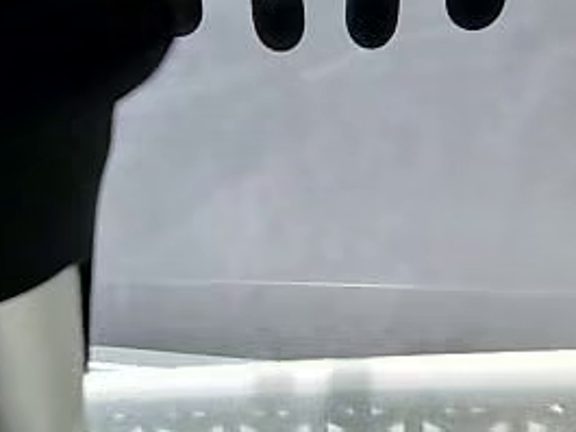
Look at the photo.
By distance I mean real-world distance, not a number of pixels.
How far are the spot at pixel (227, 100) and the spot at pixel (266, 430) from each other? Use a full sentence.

The direct distance between the spot at pixel (227, 100) and the spot at pixel (266, 430) works out to 28.4 centimetres.

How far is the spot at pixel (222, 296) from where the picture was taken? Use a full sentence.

The camera sees the spot at pixel (222, 296) at a depth of 53.9 centimetres.

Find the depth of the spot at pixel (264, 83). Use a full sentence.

The range from the camera to the spot at pixel (264, 83) is 47.0 centimetres.

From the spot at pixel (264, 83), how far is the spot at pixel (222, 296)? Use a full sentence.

In the real scene, the spot at pixel (264, 83) and the spot at pixel (222, 296) are separated by 17.2 centimetres, point to point.

